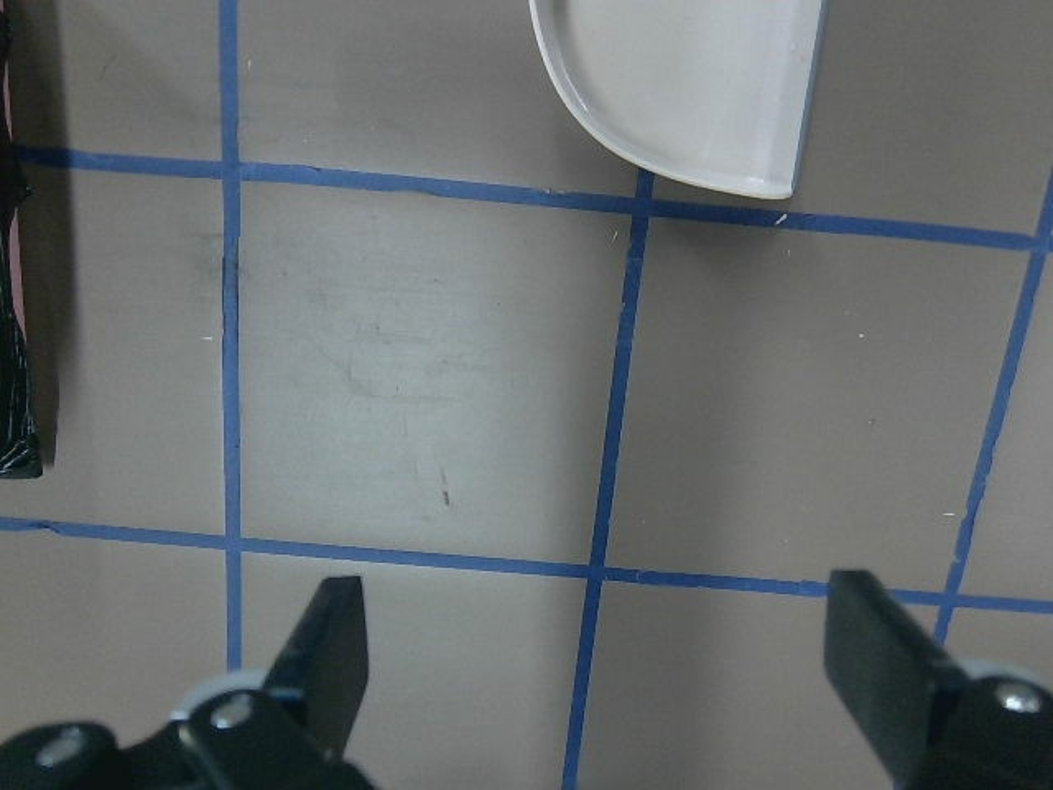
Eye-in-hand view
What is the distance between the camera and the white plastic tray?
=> 43.2 centimetres
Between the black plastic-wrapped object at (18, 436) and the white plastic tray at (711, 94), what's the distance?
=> 45.1 centimetres
